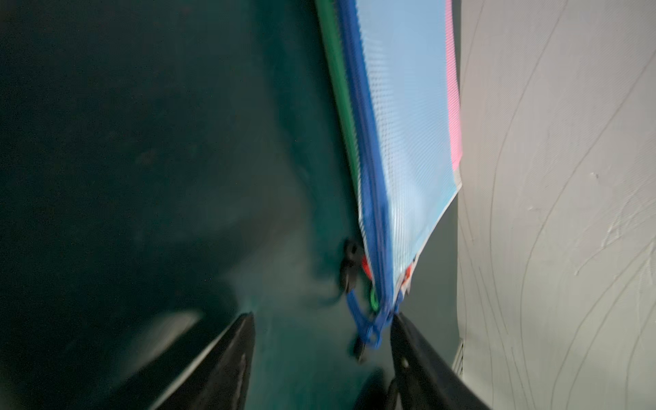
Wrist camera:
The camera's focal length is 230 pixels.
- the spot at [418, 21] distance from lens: 18 centimetres.
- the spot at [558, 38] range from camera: 30 centimetres.
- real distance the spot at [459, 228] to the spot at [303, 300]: 40 centimetres.
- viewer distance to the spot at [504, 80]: 35 centimetres.
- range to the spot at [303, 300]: 13 centimetres.
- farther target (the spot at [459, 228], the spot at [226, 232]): The spot at [459, 228].
